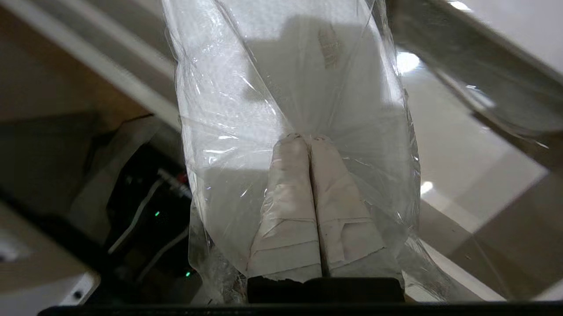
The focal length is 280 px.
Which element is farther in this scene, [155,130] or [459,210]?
[155,130]

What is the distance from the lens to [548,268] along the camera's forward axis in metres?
0.30

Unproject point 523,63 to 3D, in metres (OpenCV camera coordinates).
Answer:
(0.259, -0.103, 0.301)

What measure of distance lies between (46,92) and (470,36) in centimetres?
113.6

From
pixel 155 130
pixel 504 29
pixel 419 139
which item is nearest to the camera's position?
pixel 504 29

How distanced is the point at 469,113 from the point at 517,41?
0.10 m

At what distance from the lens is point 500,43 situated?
301 mm

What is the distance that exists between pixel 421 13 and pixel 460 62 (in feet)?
0.26

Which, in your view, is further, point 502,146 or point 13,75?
point 13,75

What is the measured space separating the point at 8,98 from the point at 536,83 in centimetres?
117.2

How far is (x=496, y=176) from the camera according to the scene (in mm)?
389

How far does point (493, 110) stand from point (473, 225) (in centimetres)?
17.0

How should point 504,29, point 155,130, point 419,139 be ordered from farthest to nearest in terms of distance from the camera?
point 155,130 > point 419,139 > point 504,29

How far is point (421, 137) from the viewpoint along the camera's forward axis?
0.41 metres

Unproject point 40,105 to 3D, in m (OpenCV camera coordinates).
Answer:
(-0.736, -0.160, 0.837)

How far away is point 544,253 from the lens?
1.024 feet

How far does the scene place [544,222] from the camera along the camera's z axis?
33.7 cm

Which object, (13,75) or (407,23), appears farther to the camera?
(13,75)

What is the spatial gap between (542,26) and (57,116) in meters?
1.12

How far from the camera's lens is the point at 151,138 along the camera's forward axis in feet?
2.48

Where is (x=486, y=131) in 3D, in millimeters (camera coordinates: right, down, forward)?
(273, -37, 376)

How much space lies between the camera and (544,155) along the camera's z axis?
0.36 m

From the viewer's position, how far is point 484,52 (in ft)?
1.04
